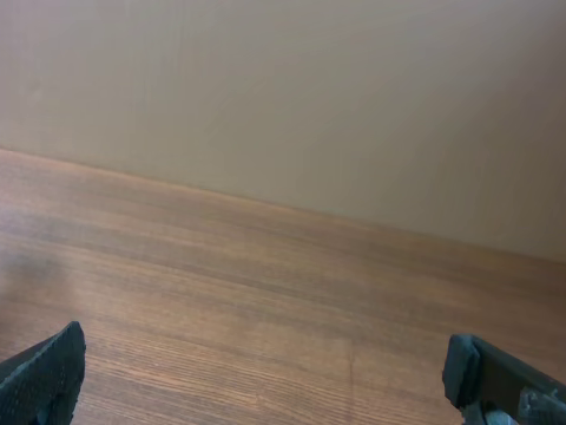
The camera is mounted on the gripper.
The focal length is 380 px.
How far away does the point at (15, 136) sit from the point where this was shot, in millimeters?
632
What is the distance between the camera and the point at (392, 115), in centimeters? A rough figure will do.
57
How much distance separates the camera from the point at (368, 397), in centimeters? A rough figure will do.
32
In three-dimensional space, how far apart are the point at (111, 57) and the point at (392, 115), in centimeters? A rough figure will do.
43
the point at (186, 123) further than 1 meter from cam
no
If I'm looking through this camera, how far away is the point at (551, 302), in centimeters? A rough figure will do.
51
